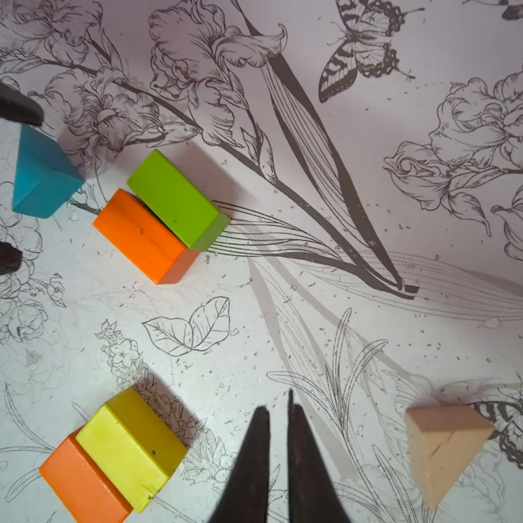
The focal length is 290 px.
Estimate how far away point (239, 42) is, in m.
0.225
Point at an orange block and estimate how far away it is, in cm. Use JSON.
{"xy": [125, 222], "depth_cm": 19.3}
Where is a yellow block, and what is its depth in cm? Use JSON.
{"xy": [125, 438], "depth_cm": 18.2}
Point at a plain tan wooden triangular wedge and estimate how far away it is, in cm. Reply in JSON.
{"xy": [448, 433], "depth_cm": 16.8}
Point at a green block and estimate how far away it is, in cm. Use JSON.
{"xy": [178, 204], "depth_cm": 19.0}
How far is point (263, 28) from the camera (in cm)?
22.4
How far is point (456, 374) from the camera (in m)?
0.196
